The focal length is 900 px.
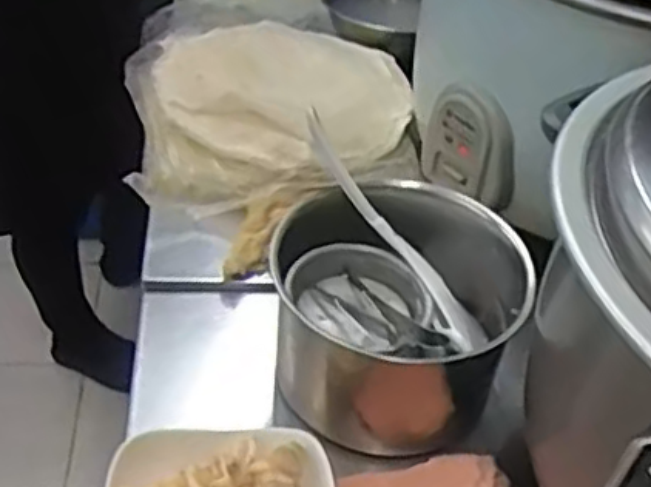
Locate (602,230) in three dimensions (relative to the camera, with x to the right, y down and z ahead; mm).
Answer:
(163, -8, 527)

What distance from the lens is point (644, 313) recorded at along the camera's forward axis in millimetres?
435

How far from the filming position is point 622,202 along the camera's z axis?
523 mm

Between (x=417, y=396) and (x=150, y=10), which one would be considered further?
(x=150, y=10)

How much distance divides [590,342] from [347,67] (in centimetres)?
48.7

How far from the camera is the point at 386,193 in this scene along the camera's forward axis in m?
0.750

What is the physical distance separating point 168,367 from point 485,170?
0.330m

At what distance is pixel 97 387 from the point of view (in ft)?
5.867

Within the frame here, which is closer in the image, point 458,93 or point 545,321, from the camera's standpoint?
point 545,321

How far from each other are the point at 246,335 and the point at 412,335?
0.180 metres

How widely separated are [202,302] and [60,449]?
1162 millimetres

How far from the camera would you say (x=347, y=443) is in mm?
710

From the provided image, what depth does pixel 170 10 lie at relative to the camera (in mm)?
1171

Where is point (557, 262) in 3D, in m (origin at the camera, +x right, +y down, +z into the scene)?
(0.156, 0.013, 0.604)

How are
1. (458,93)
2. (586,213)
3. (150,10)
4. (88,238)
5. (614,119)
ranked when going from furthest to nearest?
(88,238) > (150,10) > (458,93) > (614,119) > (586,213)

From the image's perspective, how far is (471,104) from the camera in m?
0.794

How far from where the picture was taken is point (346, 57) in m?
0.989

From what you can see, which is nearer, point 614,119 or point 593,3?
point 614,119

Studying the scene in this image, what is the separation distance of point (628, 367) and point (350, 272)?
0.785ft

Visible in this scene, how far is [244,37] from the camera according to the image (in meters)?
1.015

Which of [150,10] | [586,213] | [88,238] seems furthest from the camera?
[88,238]

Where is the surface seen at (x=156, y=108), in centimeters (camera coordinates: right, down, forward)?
(-17.1, -13.7, 91.1)

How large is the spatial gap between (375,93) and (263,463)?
457 millimetres
